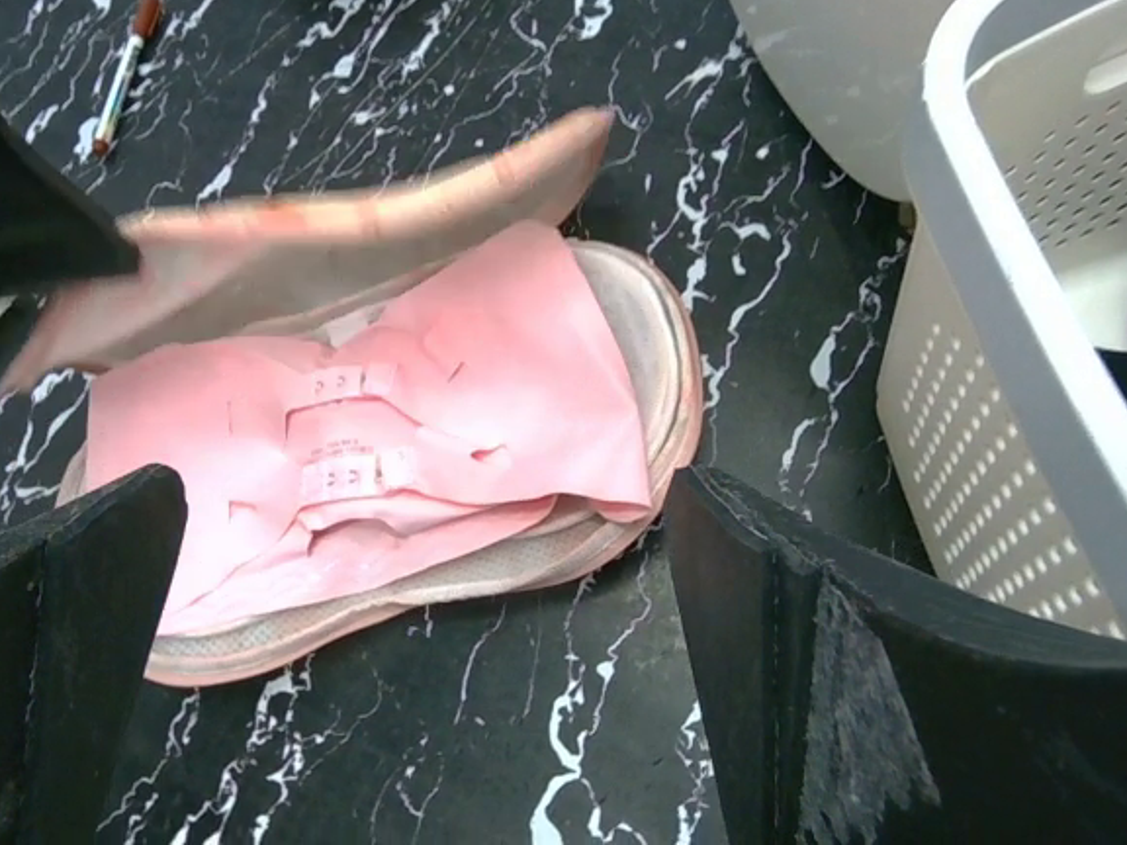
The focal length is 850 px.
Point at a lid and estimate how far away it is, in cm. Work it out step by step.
Pixel: (251, 263)
Endpoints: (46, 310), (589, 183)
Apparent span = sqrt((589 - 46)**2 + (310 - 183)**2) = 558 px
True span ~ 24.7 cm
Distance from the camera = focal length * true span / apparent span = 850 * 24.7 / 558 = 37.6 cm
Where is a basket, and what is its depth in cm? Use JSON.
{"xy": [1110, 67], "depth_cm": 24.2}
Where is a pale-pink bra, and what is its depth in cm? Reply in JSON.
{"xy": [378, 452], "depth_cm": 37.7}
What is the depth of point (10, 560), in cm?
9.4
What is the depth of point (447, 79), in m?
0.513
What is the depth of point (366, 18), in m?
0.554
